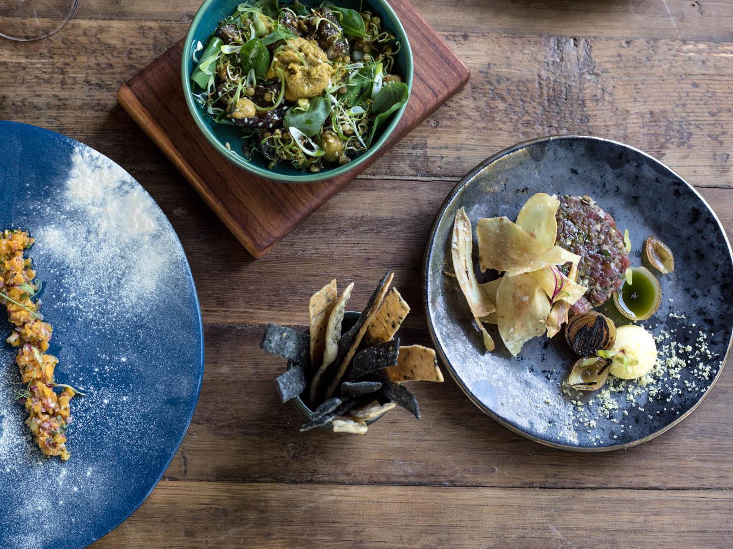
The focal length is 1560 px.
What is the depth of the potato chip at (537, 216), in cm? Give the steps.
Endpoints: (545, 193), (545, 247)
Actual size ≈ 3.8 cm
Size in the image = 247 − 193 = 54 px
Depth = focal length × actual size / size in the image = 1560 × 3.8 / 54 = 109.8 cm
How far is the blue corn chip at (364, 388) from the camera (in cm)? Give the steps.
Endpoints: (340, 388), (381, 387)
Actual size ≈ 2.7 cm
Size in the image = √((381 − 340)² + (388 − 387)²) = 41 px
Depth = focal length × actual size / size in the image = 1560 × 2.7 / 41 = 102.7 cm
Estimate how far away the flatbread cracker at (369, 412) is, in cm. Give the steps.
Endpoints: (352, 418), (394, 402)
Actual size ≈ 3.0 cm
Size in the image = √((394 − 352)² + (418 − 402)²) = 45 px
Depth = focal length × actual size / size in the image = 1560 × 3.0 / 45 = 104.0 cm
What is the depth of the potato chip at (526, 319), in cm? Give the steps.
Endpoints: (517, 275), (517, 354)
Actual size ≈ 5.6 cm
Size in the image = 354 − 275 = 79 px
Depth = focal length × actual size / size in the image = 1560 × 5.6 / 79 = 110.6 cm
